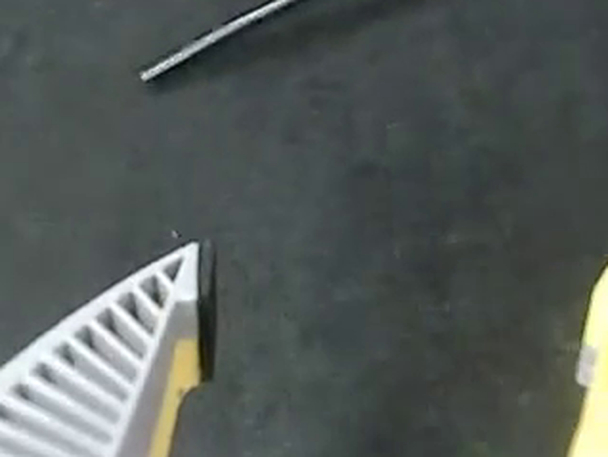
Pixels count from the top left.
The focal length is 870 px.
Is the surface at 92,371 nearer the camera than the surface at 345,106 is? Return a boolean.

True

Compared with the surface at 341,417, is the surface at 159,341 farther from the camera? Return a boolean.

False

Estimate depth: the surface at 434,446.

0.165 m.

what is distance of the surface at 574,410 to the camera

0.165 m.

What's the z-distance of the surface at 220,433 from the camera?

0.168 m.

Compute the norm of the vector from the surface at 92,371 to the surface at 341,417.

0.075 m.

